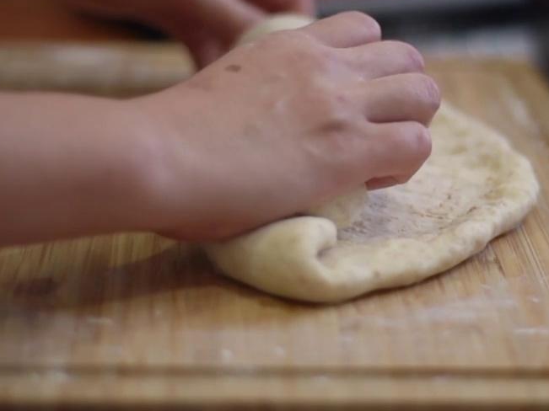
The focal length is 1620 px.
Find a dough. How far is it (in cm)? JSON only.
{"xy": [392, 222], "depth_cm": 60.8}
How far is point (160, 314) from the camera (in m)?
0.557
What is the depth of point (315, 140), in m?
0.561
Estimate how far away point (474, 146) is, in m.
0.669
